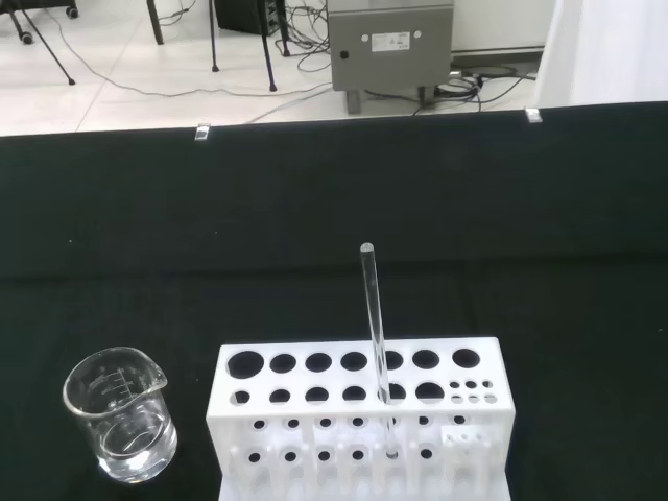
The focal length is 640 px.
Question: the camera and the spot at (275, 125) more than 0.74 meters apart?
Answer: yes

